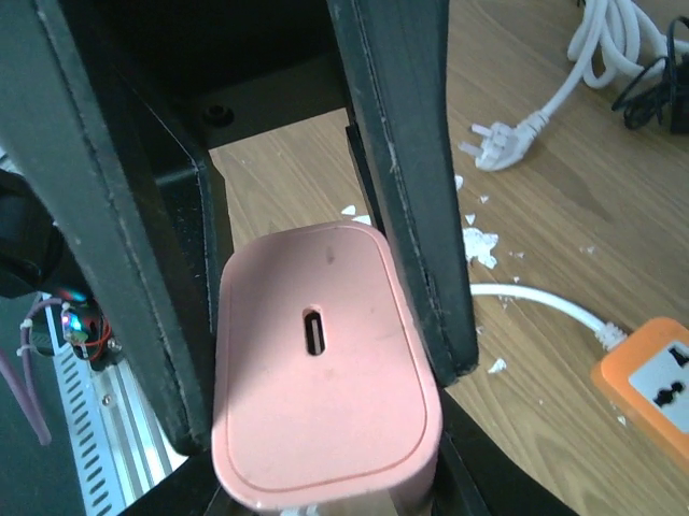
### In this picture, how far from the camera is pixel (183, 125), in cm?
About 9.6 cm from the camera.

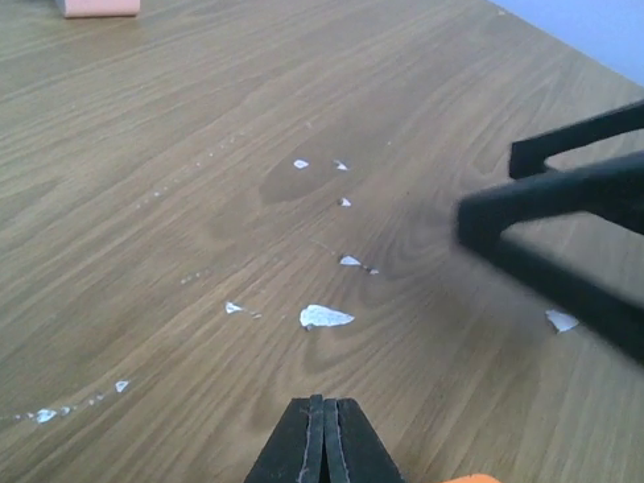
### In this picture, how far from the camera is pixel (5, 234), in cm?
About 19.6 cm from the camera.

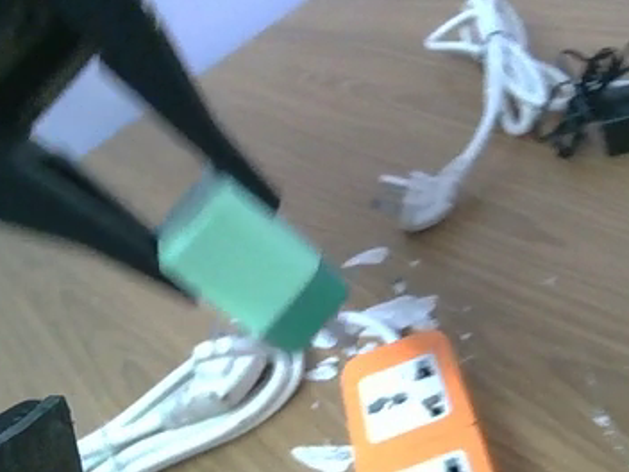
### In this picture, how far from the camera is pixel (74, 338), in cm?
About 47.7 cm from the camera.

